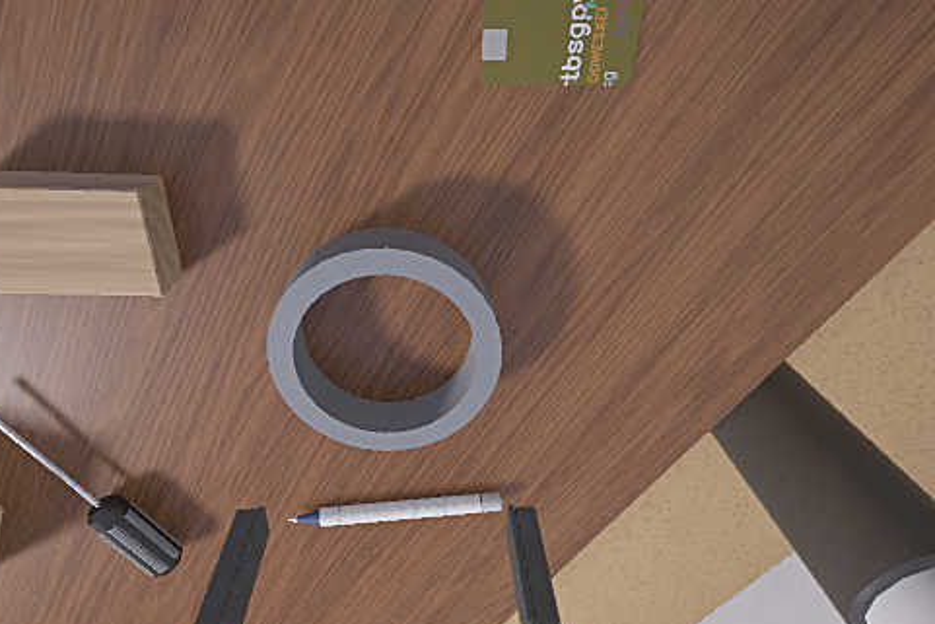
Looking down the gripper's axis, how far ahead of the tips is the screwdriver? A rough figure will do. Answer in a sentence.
The gripper's remaining advance to be level with the screwdriver is 4 inches.
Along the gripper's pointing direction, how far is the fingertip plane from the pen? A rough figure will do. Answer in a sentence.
Measured along the approach axis, the fingertips are short of the pen by 4 inches.
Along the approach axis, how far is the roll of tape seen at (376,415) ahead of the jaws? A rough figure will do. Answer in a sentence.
The approach-axis offset between the TCP and the roll of tape is 4 inches.
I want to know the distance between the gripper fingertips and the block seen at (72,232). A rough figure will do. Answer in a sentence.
Distance from the claw tips to the block seen at (72,232) is estimated at 6 inches.
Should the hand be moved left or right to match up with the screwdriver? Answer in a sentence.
In the photo, the screwdriver is found to the left of the gripper.
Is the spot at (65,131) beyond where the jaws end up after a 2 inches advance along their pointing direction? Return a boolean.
true
